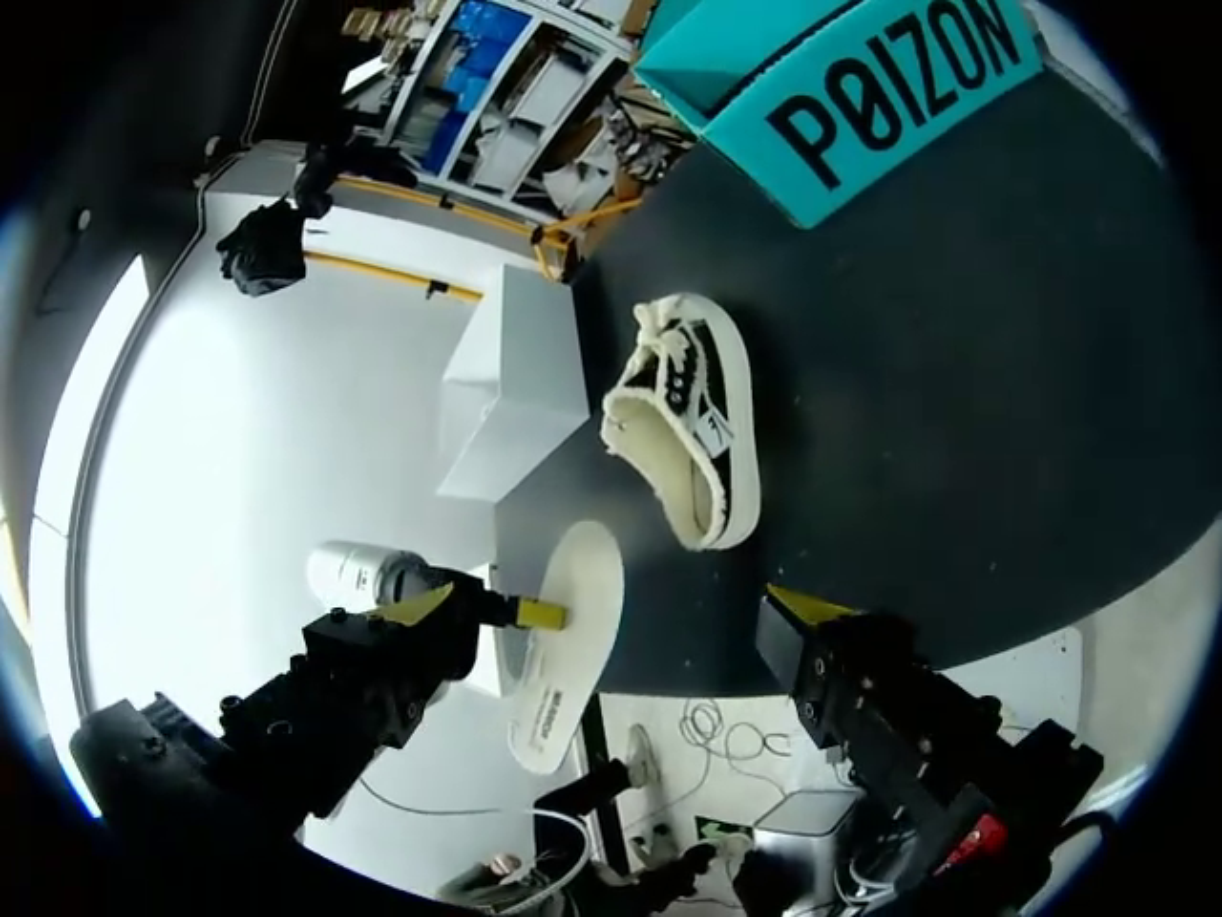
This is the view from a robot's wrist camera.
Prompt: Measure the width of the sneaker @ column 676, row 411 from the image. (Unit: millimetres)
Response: Best guess: 138 mm.

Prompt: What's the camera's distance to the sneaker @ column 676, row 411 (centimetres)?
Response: It's roughly 30.9 cm from the lens.

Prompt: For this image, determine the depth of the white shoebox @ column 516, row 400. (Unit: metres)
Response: It's about 0.517 m away.

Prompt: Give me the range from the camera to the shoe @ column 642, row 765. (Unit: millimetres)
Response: The depth is 1320 mm.

